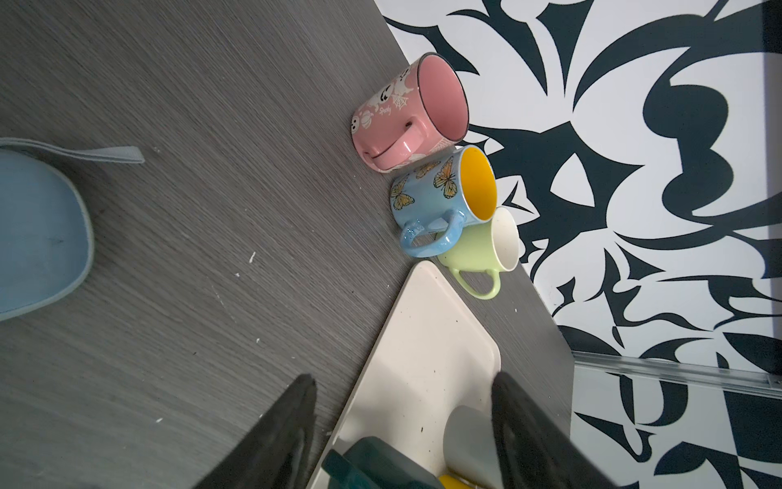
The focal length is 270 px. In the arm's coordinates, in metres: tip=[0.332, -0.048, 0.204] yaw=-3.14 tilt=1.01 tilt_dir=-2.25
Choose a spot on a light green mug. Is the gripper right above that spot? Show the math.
Light green mug: at (484, 250)
Where the gripper would land: (398, 391)
Error right in the picture ~ 0.251 m
Error up in the picture ~ 0.095 m
Picture right, in the arm's axes = (cos(yaw), sin(yaw)) = (cos(-3.14), sin(-3.14)) = (-1.000, -0.002)
Picture up, in the arm's axes = (-sin(yaw), cos(yaw)) = (0.002, -1.000)
Move = error right * picture right + error up * picture up = 0.251 * (-1.000, -0.002) + 0.095 * (0.002, -1.000) = (-0.251, -0.096) m
Goal = tip + move = (0.332, -0.048) + (-0.251, -0.096) = (0.081, -0.144) m
Distance to move = sqrt((-0.251)**2 + (-0.096)**2) = 0.269 m
Lined up (within 0.02 m)? 0.269 >= 0.02, so no
